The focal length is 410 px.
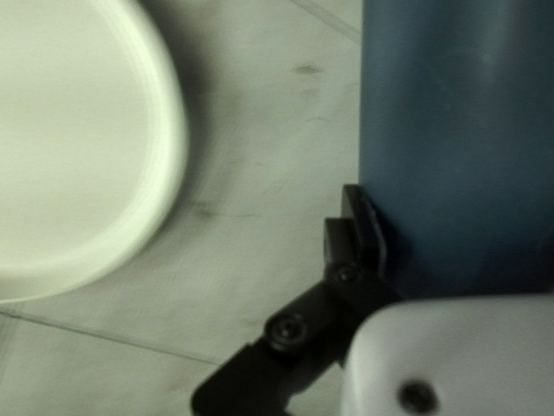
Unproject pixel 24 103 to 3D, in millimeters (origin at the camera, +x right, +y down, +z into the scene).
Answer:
(-162, -68, 273)

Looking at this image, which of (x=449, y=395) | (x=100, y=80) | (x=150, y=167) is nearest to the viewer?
(x=449, y=395)

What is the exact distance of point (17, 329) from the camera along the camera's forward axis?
0.326m

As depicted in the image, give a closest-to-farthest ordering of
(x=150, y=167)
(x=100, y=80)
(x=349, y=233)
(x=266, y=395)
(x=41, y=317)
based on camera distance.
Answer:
(x=266, y=395), (x=349, y=233), (x=100, y=80), (x=150, y=167), (x=41, y=317)

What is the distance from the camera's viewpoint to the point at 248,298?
1.190 feet

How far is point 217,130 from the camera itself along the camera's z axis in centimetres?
30.9

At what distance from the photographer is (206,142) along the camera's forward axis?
12.20 inches

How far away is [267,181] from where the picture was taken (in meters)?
0.331

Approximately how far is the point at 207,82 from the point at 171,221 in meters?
0.109

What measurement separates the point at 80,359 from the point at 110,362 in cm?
2.3

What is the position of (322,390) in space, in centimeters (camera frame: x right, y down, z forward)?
(4.7, 18.4, 41.8)

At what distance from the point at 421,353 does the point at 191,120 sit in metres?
0.262

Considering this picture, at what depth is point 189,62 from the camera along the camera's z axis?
28.9 cm

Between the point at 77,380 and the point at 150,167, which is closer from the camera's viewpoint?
the point at 150,167

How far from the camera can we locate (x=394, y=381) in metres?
0.069

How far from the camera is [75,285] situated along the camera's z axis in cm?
30.0

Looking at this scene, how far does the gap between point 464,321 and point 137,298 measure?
30.6 centimetres

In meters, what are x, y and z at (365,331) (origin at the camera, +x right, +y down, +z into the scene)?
(0.017, 0.024, 0.079)

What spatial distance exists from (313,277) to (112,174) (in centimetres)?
18.7

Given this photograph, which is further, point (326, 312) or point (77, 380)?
point (77, 380)

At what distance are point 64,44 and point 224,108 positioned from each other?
0.353ft

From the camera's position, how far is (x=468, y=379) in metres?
0.067
